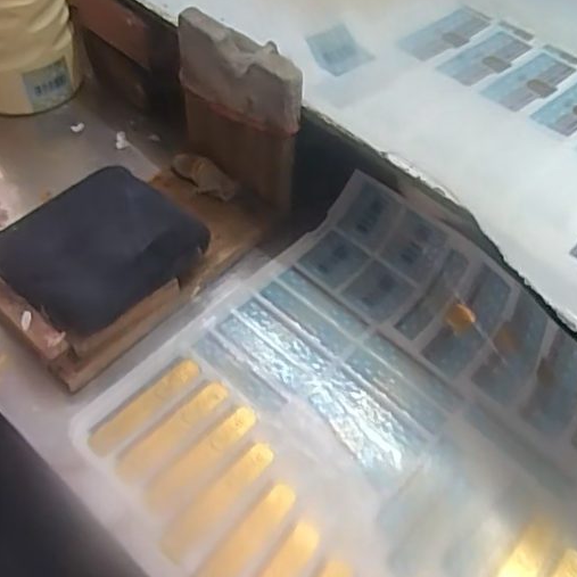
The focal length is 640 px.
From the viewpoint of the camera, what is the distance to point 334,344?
50.3 cm

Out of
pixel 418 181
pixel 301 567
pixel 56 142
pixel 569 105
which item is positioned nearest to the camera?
pixel 301 567

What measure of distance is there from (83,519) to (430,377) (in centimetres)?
28.7

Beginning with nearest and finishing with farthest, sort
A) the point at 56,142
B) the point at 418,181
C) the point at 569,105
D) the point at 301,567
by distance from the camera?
the point at 301,567 < the point at 418,181 < the point at 569,105 < the point at 56,142

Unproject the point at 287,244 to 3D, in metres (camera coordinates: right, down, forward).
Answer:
(-0.001, -0.038, 0.554)

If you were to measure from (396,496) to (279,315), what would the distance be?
167mm

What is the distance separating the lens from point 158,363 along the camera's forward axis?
48.1cm

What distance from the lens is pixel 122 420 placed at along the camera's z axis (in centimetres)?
45.4

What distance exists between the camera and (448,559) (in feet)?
1.33

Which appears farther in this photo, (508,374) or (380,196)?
(380,196)

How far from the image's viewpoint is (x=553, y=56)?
0.55 meters

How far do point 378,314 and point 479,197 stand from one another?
13.6 cm

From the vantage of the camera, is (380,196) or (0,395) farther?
(380,196)

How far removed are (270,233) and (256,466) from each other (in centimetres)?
20.3

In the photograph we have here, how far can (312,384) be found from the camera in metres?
0.48

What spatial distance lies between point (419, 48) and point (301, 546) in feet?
1.33

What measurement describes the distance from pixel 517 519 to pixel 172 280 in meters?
0.29

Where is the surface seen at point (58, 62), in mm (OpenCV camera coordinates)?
(-223, -220, 619)

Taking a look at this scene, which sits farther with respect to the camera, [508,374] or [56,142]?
[56,142]

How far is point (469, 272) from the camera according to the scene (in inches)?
19.91

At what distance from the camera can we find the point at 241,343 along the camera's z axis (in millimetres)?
498

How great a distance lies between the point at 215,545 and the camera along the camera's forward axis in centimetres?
40.6

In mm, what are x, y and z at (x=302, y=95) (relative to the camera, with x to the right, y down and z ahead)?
(10, -142, 469)
